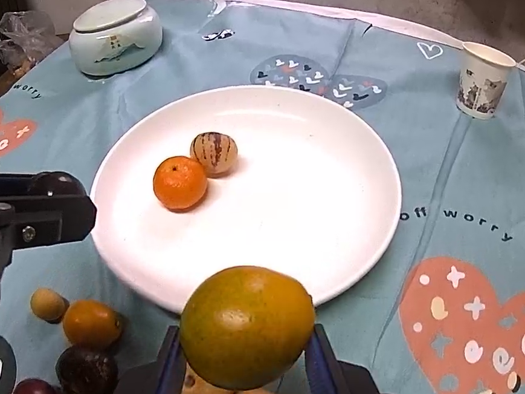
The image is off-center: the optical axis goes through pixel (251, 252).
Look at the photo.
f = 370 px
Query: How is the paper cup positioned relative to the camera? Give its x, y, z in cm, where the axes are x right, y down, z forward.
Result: (27.3, -19.8, 32.8)
